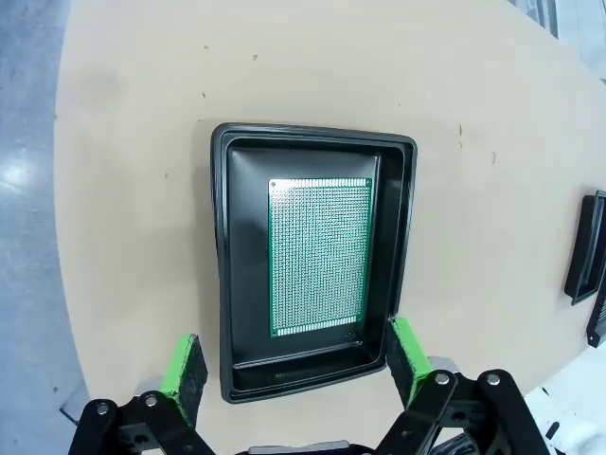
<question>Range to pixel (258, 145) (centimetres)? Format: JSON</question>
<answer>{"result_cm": 20.8}</answer>
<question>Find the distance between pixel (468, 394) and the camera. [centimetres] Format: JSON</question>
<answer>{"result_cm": 9.1}</answer>
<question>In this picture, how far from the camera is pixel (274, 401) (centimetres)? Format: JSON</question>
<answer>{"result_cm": 27.0}</answer>
